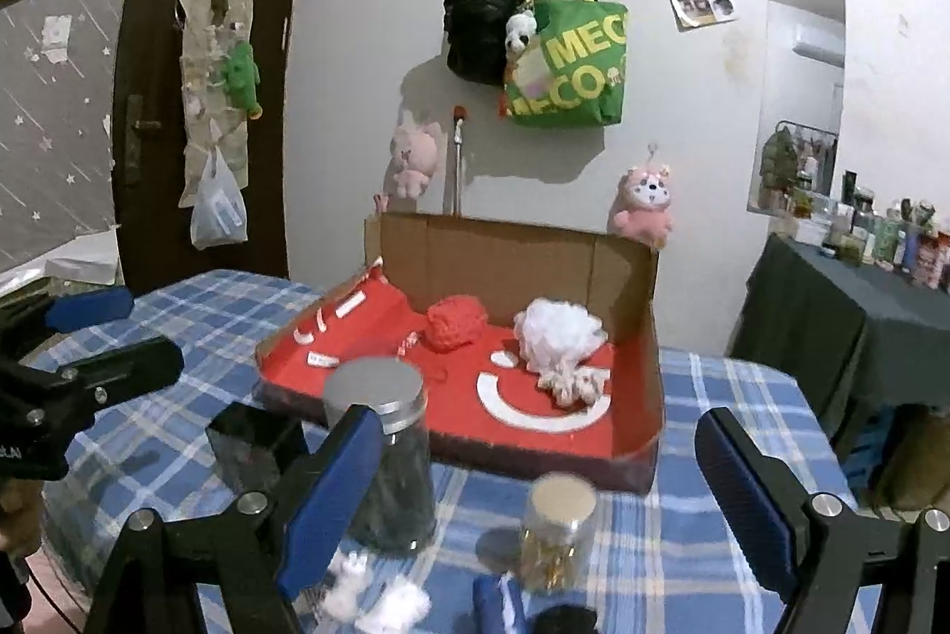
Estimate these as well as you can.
(1) In the real world, how wide is the red yarn ball?
Solution: about 0.080 m
(2) Where along the depth axis is the small jar, counting from the camera?
Solution: about 0.206 m
(3) Which of these two is further from the camera: the table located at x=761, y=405, the cardboard box?
Solution: the cardboard box
(4) If I'm looking through this camera, how far away is the blue roll?
Solution: about 0.192 m
